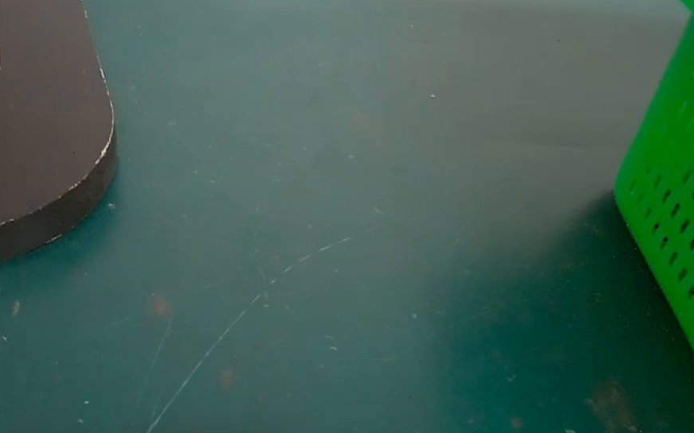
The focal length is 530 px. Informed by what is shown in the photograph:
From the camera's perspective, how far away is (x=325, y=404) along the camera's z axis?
0.586 ft

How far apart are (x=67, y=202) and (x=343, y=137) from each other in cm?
13.6

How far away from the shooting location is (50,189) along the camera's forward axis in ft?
0.611

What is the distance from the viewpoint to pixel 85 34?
0.831 feet

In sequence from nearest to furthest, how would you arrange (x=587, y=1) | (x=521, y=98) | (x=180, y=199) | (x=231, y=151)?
1. (x=180, y=199)
2. (x=231, y=151)
3. (x=521, y=98)
4. (x=587, y=1)

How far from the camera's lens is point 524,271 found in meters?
0.240

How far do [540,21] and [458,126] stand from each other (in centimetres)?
12.2

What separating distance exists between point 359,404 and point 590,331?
0.311 ft

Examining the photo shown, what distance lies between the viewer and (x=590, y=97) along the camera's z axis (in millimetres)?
335

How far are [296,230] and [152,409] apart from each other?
95 mm

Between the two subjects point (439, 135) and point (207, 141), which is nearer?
point (207, 141)

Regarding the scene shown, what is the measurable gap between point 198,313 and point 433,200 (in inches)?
4.69

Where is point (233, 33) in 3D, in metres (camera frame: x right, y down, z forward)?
(-0.068, -0.099, 0.319)

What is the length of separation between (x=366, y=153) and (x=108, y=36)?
161mm

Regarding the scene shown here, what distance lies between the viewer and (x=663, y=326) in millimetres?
236

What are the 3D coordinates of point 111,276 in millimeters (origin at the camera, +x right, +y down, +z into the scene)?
(-90, 20, 191)

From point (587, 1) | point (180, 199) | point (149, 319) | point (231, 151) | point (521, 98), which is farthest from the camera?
point (587, 1)

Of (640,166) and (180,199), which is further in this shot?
(640,166)

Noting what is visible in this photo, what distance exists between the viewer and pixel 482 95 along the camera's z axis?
1.050 ft

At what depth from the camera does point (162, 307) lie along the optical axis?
0.187m

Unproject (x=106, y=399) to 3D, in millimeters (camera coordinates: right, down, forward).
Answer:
(-78, 56, 158)

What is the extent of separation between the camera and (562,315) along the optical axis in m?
0.229

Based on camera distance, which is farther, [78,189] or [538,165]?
[538,165]
